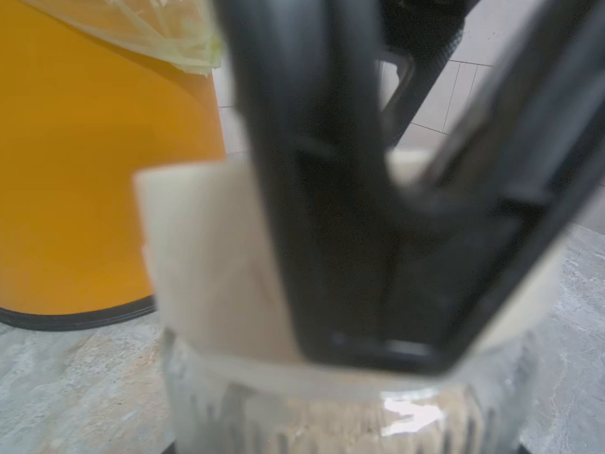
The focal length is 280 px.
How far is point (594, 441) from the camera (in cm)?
18.8
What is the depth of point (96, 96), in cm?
16.3
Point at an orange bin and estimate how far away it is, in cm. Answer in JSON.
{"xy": [68, 112], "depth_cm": 15.8}
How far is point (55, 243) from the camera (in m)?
0.186
